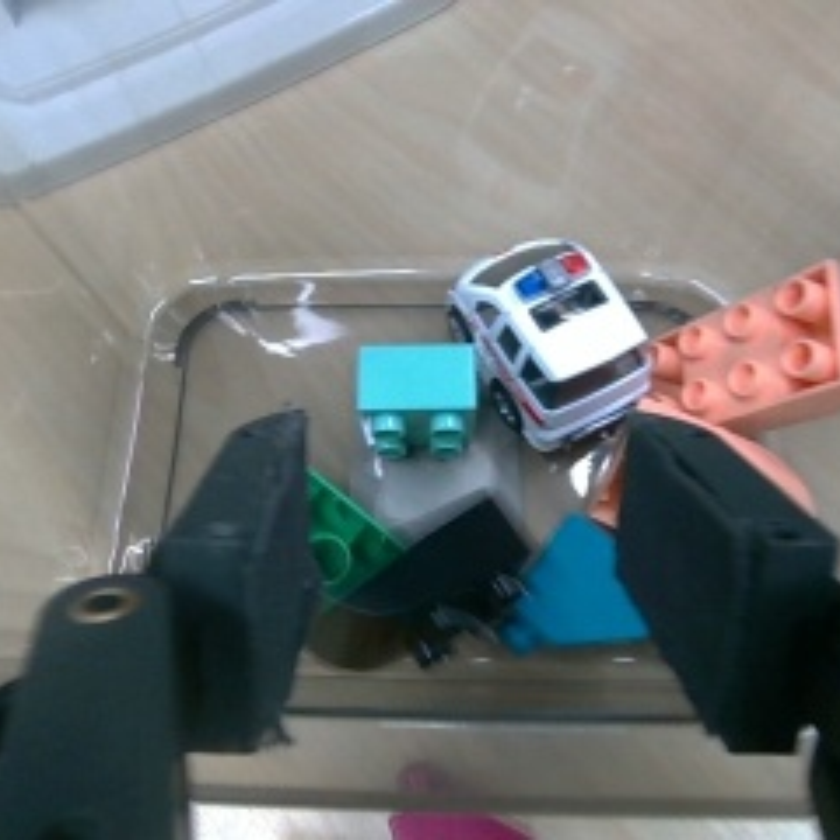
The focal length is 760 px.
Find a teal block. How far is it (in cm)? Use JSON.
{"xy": [418, 404], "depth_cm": 20.1}
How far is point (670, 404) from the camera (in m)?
0.212
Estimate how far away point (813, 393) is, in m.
0.180
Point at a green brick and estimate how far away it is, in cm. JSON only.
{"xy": [334, 544], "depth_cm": 19.3}
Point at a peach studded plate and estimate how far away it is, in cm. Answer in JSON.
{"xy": [761, 351], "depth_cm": 19.3}
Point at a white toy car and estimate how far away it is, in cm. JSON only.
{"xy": [547, 344], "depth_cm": 19.8}
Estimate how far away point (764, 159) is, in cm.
26.9
